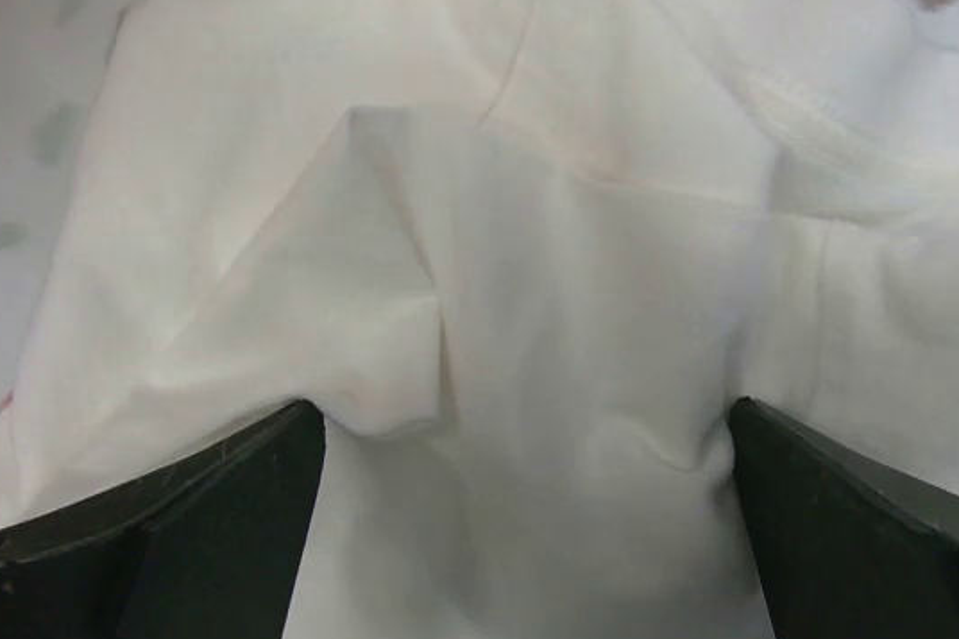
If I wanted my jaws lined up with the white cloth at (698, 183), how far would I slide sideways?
right 36 mm
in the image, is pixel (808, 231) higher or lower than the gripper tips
higher
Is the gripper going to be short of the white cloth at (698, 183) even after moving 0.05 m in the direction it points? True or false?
false
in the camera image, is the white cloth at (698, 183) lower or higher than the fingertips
higher
